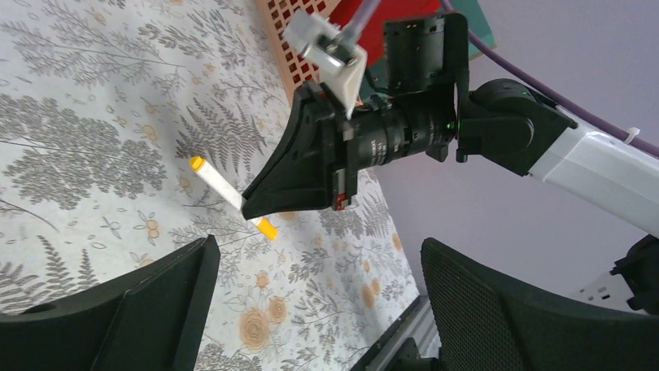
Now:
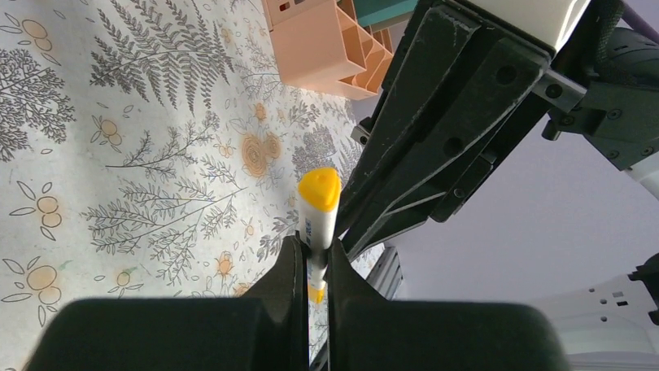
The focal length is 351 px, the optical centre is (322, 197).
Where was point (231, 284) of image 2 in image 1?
[267, 295]
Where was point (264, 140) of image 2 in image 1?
hidden
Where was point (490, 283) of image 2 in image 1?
hidden
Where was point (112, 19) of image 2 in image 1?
[188, 120]
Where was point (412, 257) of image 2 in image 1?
hidden
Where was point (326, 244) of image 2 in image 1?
moved
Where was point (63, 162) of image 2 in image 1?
[160, 201]
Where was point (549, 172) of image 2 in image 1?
[565, 206]
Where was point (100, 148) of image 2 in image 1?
[180, 194]
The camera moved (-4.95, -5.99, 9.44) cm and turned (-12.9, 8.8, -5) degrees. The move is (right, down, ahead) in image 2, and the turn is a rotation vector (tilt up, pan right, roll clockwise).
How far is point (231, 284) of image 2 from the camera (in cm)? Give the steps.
Match in image 1: (267, 295)
Lens distortion: small
With the camera's turn undone = (267, 295) rotated by (12.9, -8.8, 5) degrees = (208, 208)
Disparity in y = 208 - 284 = -76 px
Pixels from centre = 208 - 197 = 11 px
Depth = (focal length * move down - pixels from centre * move ahead) / disparity = (351 * (-5.99) - 11 * 9.44) / (-76) = (-2102.49 - 103.84) / (-76) = -2206.33 / (-76) = 29.0 cm
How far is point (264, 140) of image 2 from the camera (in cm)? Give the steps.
Match in image 1: hidden, so can't triangulate
Depth by eye ~ 37.9 cm
